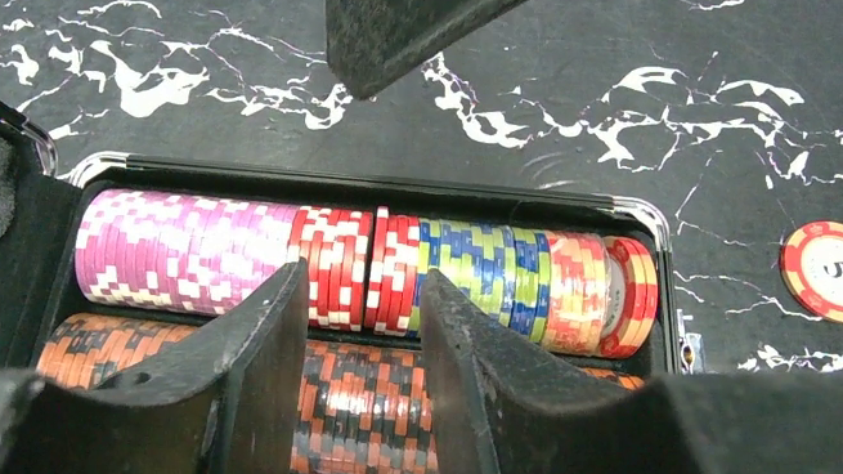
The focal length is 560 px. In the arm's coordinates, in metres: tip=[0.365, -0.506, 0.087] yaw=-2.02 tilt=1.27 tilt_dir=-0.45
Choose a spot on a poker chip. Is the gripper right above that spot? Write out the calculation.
Poker chip: at (835, 265)
Spot straight below the gripper: (362, 296)
Gap right in the image ≈ 0.182 m
Gap up in the image ≈ 0.021 m
Image right, in the arm's axes = (cos(yaw), sin(yaw)) = (cos(-2.02), sin(-2.02)) = (-0.434, -0.901)
Image up, in the arm's axes = (-sin(yaw), cos(yaw)) = (0.901, -0.434)
Move = gap right · image right + gap up · image up = 0.182 · (-0.434, -0.901) + 0.021 · (0.901, -0.434) = (-0.060, -0.173) m
Target = tip + move = (0.365, -0.506) + (-0.060, -0.173) = (0.305, -0.679) m
Length of the move = √((-0.060)² + (-0.173)²) = 0.183 m
Lined up (within 0.02 m)? 0.183 ≥ 0.02, so no
